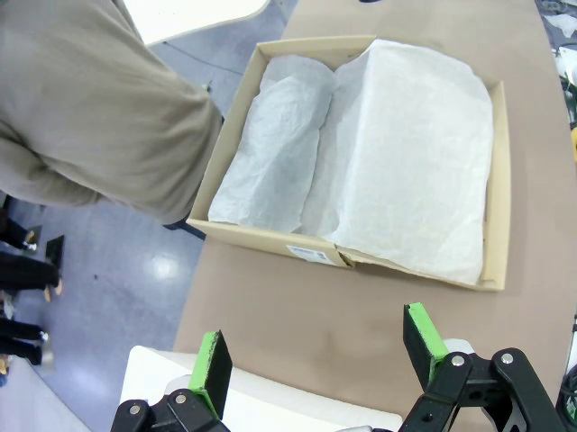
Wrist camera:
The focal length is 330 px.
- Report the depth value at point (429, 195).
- around 38.7 cm
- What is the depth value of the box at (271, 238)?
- around 38.3 cm
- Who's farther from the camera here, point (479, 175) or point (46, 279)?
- point (46, 279)
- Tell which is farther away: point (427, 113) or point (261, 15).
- point (261, 15)
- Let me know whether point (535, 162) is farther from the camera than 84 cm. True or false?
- false
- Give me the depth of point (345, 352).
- around 42.0 cm
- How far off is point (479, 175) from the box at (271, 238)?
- around 30.4 cm
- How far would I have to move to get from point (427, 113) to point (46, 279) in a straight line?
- around 277.0 cm
